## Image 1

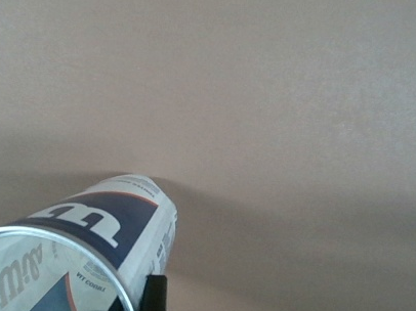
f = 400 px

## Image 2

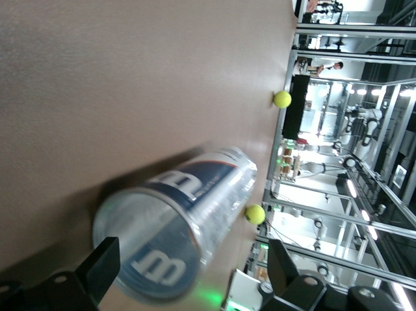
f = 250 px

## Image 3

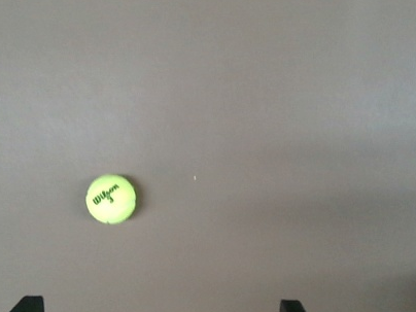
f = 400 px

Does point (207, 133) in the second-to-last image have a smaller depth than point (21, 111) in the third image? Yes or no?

yes

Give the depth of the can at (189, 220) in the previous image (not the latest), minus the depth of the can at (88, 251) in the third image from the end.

36 mm

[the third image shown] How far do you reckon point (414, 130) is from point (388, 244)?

175 mm

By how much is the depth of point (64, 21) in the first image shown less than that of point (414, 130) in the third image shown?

291 mm

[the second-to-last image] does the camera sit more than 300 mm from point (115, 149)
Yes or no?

no

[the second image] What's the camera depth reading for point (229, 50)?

355 mm

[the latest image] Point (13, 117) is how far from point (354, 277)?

571 mm

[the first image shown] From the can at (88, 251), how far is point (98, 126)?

213 mm

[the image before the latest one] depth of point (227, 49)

345 mm

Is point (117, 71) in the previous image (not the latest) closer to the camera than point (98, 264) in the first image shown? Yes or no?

no

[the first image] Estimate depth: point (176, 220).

333 mm

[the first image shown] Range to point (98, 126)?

322 mm

